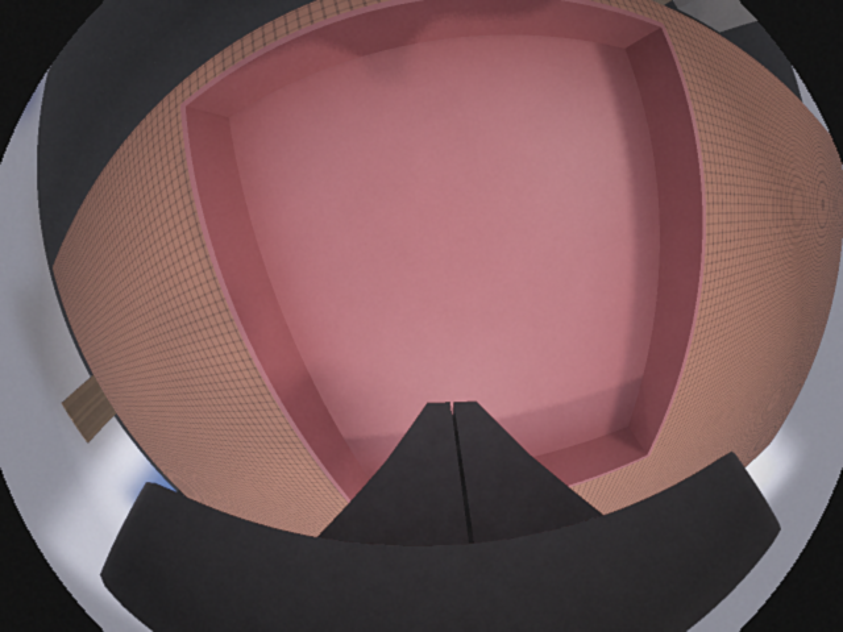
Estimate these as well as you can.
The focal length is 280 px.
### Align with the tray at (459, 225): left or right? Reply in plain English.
The tray at (459, 225) lies to the gripper's right.

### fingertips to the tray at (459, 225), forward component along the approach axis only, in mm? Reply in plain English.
Ignoring sideways offset, the tray at (459, 225) is ahead of the fingertips along the tool axis by 81 millimeters.

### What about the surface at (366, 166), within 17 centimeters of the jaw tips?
yes

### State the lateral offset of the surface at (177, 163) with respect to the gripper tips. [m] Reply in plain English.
For the fingers to line up with the surface at (177, 163), the hand should shift 0.18 meters to the left.

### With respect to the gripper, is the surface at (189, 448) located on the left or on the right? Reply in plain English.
In the photo, the surface at (189, 448) is found to the left of the gripper.

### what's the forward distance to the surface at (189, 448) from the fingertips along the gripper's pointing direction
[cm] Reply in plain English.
Ignoring sideways offset, the surface at (189, 448) is ahead of the fingertips along the tool axis by 8 centimeters.

